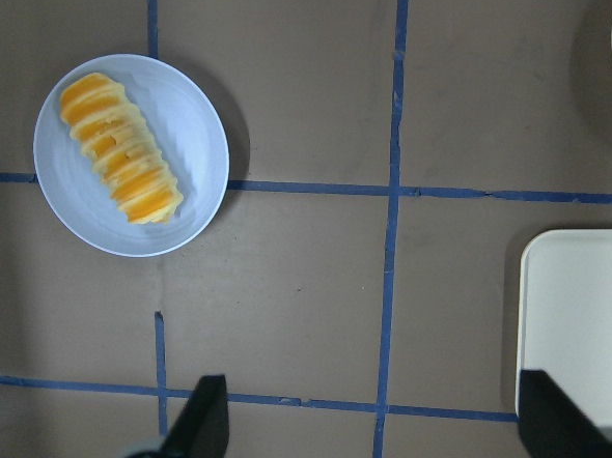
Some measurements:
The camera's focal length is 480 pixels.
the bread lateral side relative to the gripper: left
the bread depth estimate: 452 mm
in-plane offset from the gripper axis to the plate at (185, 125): left by 164 mm and up by 105 mm
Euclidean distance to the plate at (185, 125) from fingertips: 392 mm
